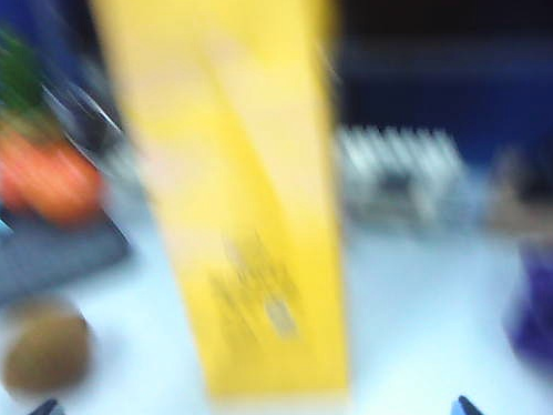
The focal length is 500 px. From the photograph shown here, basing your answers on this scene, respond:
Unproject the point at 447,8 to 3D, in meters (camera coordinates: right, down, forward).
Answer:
(0.155, -0.181, 0.453)

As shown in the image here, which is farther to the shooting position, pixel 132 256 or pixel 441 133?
pixel 441 133

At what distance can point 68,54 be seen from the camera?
694 mm

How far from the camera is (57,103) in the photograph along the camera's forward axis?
0.697m

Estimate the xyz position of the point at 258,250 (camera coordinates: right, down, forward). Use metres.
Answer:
(-0.010, 0.024, 0.279)

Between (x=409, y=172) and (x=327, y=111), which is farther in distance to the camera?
(x=409, y=172)

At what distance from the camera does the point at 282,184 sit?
26.2 centimetres

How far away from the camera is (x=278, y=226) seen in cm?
27.2

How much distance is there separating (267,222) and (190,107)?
2.82 inches

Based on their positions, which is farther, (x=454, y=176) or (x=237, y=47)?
(x=454, y=176)

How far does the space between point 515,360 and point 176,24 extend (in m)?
0.292

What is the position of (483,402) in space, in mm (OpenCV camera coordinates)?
(126, 119, 302)

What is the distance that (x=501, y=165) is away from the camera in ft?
1.834

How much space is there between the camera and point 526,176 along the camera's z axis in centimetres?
49.8

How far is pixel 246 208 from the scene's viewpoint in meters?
0.269

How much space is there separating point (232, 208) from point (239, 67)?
7.3cm

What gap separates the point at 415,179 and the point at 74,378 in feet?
1.194

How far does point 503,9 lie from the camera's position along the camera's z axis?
0.433m

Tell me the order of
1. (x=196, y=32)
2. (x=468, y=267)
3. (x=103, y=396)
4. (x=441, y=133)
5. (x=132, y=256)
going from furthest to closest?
1. (x=441, y=133)
2. (x=132, y=256)
3. (x=468, y=267)
4. (x=103, y=396)
5. (x=196, y=32)

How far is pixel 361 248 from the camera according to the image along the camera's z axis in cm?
48.0

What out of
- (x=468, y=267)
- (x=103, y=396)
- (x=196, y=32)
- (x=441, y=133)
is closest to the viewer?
(x=196, y=32)

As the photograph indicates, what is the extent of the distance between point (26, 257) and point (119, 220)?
123mm

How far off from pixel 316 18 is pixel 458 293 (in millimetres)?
260
